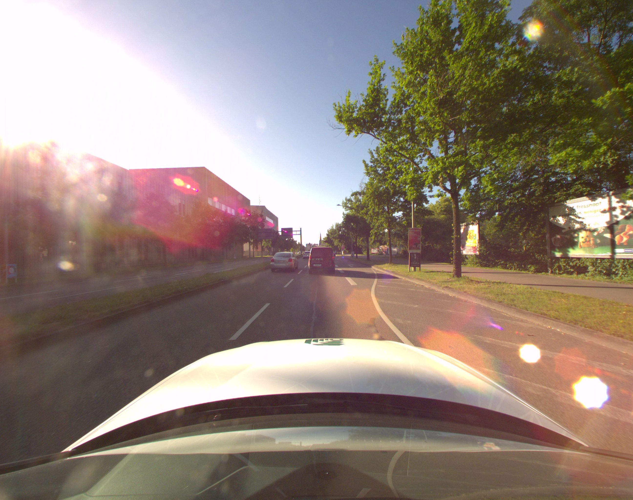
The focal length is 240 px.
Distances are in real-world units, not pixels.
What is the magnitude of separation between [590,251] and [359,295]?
11893 mm

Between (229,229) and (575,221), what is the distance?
159 ft

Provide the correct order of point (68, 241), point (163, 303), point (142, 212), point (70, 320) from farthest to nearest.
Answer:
point (142, 212) > point (68, 241) > point (163, 303) > point (70, 320)

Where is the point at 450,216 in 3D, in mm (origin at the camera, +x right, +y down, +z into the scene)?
(17272, -4234, 31447)

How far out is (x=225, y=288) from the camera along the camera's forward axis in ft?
32.7

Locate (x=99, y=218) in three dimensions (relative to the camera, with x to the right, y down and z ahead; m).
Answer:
(-19.07, -2.58, 20.37)

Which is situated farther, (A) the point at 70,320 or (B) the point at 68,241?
(B) the point at 68,241

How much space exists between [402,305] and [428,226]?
76.7ft

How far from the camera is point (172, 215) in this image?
30.1 meters

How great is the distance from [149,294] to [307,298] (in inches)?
189

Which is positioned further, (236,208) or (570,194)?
(236,208)

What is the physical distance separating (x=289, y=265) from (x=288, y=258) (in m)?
0.51

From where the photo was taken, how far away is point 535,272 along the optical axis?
11737 millimetres

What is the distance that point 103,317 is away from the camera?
5051 mm

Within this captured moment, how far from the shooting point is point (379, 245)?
221 ft

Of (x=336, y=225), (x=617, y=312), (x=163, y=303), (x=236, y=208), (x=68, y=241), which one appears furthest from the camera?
(x=236, y=208)

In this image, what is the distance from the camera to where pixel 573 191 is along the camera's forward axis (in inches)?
489

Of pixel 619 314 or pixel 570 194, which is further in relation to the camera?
pixel 570 194

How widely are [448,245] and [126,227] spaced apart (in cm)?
3197

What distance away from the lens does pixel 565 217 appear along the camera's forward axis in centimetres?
1220

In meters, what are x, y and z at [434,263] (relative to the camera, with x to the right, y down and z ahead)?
(9.57, 1.27, 20.02)

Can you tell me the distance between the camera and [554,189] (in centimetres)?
1281

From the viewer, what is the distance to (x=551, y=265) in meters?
12.9
